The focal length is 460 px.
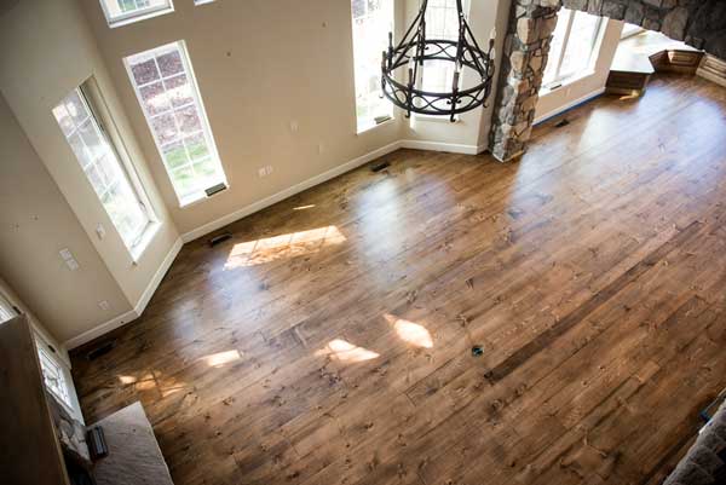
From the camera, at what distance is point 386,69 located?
3115 mm

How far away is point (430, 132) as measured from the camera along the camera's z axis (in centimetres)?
700

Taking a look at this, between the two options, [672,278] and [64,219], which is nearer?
[64,219]

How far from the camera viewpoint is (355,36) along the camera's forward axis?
594 centimetres

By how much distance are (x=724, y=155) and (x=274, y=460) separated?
23.9 ft

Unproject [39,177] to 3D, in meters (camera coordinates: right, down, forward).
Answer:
(-2.69, -0.54, 3.80)

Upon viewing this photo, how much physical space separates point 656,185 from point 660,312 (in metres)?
2.28

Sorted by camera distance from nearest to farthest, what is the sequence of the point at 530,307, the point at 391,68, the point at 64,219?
the point at 391,68 → the point at 64,219 → the point at 530,307

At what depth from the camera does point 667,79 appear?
844cm

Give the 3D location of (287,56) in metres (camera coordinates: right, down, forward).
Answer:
(-0.89, -2.19, 5.37)

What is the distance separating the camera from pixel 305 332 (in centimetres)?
486

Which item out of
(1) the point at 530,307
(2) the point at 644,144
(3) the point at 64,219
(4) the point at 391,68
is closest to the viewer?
(4) the point at 391,68

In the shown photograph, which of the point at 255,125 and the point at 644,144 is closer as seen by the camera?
the point at 255,125

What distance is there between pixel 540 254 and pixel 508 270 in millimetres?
489

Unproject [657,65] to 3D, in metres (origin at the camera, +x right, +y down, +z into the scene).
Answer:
(5.53, -3.32, 8.59)

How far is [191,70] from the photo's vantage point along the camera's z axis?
4.86 metres

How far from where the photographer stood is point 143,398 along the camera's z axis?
441cm

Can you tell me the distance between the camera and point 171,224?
5664 millimetres

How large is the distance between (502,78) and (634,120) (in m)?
2.81

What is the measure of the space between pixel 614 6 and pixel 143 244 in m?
5.29

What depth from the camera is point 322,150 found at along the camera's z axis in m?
6.43

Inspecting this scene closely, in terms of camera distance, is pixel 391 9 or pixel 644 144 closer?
pixel 391 9

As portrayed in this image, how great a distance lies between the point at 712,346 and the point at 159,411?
5.39 m
